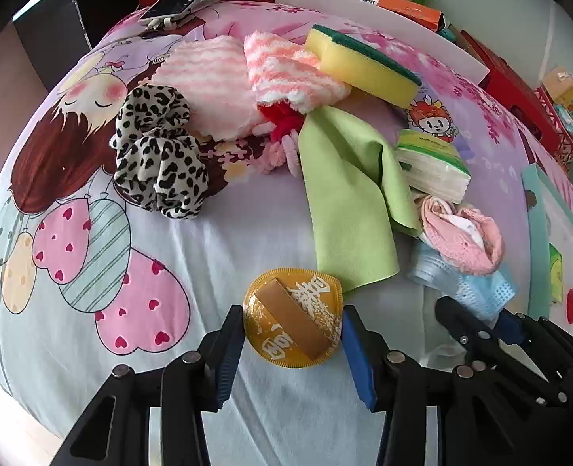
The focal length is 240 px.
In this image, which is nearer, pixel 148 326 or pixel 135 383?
pixel 135 383

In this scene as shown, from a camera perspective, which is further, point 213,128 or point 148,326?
point 213,128

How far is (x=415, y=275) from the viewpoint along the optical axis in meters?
0.13

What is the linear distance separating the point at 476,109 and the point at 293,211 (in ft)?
1.05

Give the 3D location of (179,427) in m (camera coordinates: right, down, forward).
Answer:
(-0.028, 0.049, 0.043)

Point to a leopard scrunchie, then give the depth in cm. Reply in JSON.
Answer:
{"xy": [157, 163], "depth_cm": 9.4}

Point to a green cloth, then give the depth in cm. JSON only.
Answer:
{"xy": [351, 203], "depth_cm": 11.3}

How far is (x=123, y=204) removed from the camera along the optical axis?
129 mm

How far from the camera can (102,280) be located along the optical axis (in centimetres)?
11.3

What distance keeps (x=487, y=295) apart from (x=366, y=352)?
9.5 centimetres

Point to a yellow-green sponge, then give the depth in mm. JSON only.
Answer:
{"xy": [363, 70], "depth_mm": 124}

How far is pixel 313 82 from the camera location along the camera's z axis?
12.0 cm

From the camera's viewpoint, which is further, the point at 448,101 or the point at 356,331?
the point at 448,101

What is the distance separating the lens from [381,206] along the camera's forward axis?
4.40 inches

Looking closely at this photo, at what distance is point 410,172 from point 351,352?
0.316 ft

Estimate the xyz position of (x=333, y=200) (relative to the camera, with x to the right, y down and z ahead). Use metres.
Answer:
(0.023, -0.016, 0.116)

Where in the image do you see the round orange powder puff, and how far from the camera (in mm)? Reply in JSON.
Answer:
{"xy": [293, 317], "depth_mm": 106}

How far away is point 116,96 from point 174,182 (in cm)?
15.0

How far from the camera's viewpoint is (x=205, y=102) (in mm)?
149

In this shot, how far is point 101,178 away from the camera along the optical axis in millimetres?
132

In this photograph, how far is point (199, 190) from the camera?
0.11 m
